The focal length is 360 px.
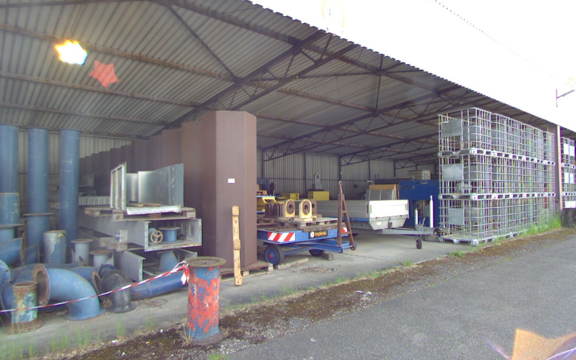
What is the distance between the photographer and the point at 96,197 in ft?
25.4

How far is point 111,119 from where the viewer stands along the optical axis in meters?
14.9

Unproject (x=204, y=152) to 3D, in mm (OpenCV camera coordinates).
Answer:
(-1452, -456, 6160)

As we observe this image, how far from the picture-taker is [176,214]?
19.8 feet

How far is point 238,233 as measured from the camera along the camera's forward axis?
18.8ft

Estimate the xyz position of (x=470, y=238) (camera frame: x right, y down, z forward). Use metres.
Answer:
(4.66, 1.46, 9.61)

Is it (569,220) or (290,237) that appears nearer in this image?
(290,237)

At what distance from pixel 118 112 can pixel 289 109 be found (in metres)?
7.09

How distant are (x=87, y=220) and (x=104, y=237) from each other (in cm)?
221

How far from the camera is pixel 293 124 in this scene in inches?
723

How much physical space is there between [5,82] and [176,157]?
7361 mm

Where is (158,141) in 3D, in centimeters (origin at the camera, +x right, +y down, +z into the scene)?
(-302, -86, 820)

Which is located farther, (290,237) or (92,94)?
(92,94)

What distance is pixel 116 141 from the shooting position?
17.1 m

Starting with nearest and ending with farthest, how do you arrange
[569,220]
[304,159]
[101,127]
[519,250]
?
[519,250] → [569,220] → [101,127] → [304,159]

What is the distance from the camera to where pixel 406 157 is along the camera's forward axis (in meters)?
32.3

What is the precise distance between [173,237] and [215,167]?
1286 mm

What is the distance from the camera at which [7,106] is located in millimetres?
11938

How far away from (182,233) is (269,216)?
2470 mm

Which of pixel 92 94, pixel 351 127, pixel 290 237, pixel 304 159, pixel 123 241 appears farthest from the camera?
pixel 304 159

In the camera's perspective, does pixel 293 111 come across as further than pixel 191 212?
Yes

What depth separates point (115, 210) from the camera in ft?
16.4

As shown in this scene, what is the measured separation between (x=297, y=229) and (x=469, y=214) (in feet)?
23.9
